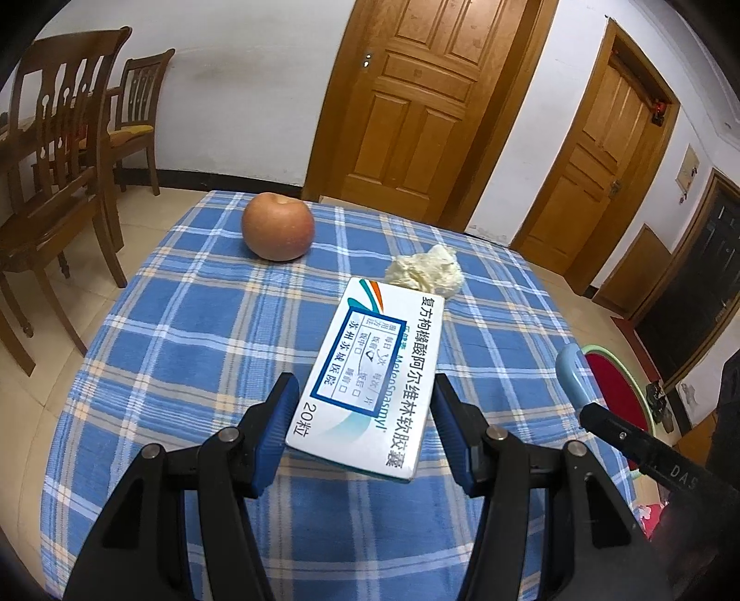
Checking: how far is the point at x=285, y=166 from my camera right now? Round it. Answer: 1.38 m
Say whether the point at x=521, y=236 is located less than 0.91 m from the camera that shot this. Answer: no
